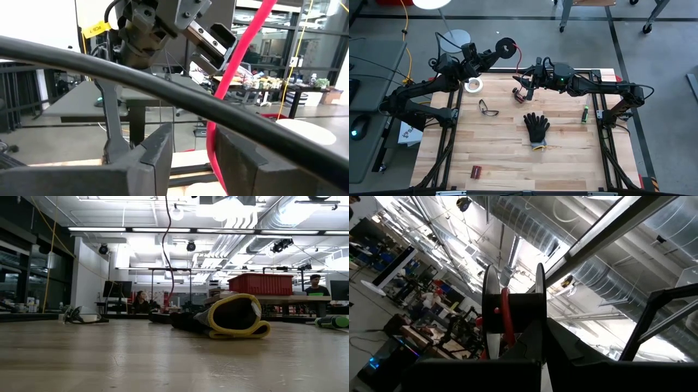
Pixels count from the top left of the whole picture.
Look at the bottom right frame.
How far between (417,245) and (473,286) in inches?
82.31

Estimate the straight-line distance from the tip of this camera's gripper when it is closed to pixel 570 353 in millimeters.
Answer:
48

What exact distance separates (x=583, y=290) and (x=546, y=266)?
1156 mm

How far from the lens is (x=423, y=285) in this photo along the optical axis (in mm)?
5310

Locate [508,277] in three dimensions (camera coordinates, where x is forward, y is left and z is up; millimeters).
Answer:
(5336, 469, 531)

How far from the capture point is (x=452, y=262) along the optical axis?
18.224 ft

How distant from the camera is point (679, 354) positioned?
3.019 metres

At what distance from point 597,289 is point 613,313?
44.71 inches

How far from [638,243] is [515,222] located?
5.515 ft

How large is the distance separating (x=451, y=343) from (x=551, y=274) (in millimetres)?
1763

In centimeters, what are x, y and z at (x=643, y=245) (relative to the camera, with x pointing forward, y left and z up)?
(209.1, -142.5, 59.6)

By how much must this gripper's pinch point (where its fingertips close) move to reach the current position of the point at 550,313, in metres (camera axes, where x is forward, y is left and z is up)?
(5.690, -0.838, -0.565)

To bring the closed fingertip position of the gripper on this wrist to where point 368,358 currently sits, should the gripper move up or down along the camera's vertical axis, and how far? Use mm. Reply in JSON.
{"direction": "down", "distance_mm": 863}

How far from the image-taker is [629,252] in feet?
7.338

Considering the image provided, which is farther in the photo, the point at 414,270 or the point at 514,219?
the point at 414,270

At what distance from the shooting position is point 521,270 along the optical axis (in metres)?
4.823

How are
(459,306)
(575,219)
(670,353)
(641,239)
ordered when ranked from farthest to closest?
1. (459,306)
2. (670,353)
3. (575,219)
4. (641,239)

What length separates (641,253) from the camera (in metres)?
2.211

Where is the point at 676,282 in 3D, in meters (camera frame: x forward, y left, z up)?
(2.183, -1.900, 0.166)

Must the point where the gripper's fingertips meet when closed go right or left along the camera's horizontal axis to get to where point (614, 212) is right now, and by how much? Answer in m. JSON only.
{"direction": "right", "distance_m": 0.613}

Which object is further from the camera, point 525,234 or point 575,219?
point 525,234

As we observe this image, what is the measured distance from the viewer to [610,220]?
1264mm

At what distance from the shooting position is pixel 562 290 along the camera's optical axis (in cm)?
399.8

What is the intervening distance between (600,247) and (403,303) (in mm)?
5546

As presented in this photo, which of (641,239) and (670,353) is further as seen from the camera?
(670,353)

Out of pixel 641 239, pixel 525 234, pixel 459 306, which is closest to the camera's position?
pixel 641 239

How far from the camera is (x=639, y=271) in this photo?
2567mm
